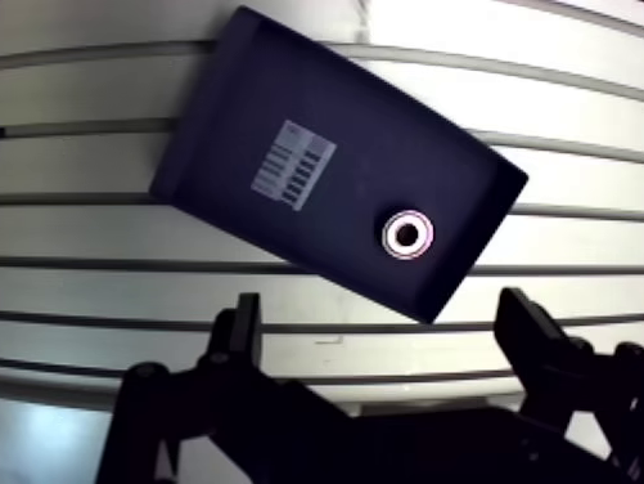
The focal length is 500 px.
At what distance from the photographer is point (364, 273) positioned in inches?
13.54

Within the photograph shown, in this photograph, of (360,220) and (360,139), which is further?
(360,220)

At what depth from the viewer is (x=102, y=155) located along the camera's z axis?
0.30m

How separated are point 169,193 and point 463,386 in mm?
291

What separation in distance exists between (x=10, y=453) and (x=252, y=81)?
41.6cm

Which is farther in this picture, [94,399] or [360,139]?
[94,399]

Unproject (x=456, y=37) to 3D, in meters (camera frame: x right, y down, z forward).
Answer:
(0.089, -0.132, 0.294)

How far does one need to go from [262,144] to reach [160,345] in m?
0.18

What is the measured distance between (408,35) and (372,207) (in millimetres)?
116

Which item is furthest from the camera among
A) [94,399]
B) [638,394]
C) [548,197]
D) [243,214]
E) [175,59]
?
[94,399]

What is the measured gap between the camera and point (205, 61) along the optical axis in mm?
287

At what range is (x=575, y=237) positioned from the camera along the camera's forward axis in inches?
14.08

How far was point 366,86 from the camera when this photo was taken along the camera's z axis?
29.7 centimetres

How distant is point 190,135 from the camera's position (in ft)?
0.90

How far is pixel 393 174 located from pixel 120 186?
0.600 ft

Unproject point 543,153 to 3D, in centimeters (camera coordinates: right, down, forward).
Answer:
(16.1, -6.4, 32.9)

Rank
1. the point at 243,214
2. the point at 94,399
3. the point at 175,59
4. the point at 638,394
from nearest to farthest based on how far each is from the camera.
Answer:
the point at 638,394 → the point at 175,59 → the point at 243,214 → the point at 94,399

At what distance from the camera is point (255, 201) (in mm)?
317

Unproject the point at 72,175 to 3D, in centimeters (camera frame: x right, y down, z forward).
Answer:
(-17.0, -4.6, 30.5)

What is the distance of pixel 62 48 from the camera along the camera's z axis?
0.27 m

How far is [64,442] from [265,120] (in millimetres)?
336

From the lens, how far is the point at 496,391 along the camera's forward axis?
1.351 feet

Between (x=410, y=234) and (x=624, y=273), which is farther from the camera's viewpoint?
(x=624, y=273)
